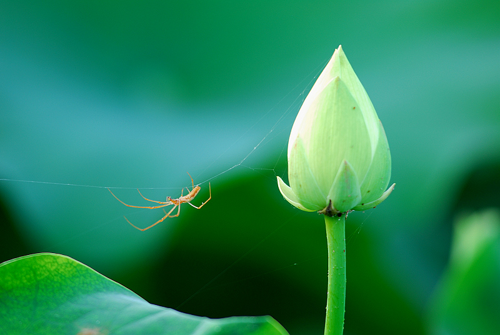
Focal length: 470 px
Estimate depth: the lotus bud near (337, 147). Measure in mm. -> ~213 mm.
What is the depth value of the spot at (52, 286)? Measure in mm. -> ~202 mm.
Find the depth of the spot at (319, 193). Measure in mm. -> ~219 mm.
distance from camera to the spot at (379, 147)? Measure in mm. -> ~217 mm.
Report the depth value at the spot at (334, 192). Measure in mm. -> ~216 mm.
